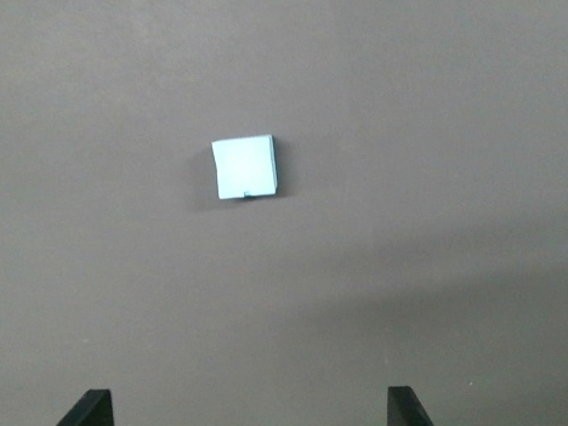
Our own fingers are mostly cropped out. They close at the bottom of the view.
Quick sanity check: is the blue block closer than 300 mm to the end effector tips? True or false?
False
